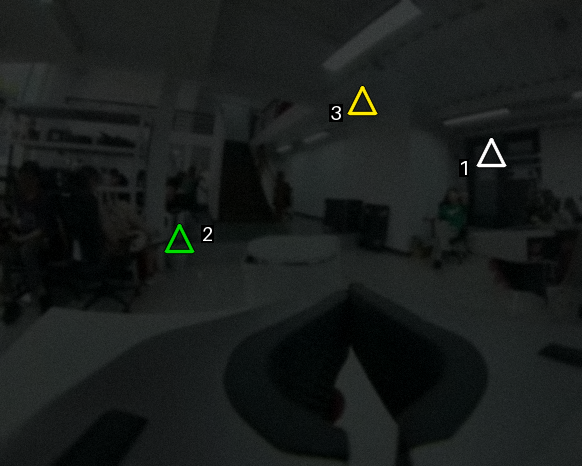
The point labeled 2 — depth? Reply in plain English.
About 2.86 meters.
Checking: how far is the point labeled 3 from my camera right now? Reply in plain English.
Estimated at 2.98 meters.
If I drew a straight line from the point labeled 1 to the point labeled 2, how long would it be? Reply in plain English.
Approximately 5.95 meters.
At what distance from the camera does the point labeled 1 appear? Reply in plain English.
About 3.10 meters.
